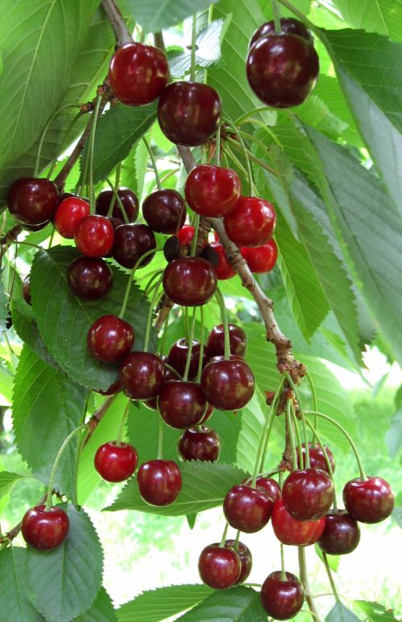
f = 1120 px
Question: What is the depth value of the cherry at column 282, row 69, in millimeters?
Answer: 349 mm or so.

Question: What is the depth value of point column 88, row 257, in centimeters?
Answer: Point column 88, row 257 sits about 46 cm away.

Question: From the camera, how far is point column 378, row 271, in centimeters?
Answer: Approximately 33 cm.

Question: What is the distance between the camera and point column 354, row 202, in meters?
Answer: I'd say 0.36 m.

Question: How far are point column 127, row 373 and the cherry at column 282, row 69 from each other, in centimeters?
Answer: 14 cm or so.

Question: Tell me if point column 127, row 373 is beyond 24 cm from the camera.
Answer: Yes

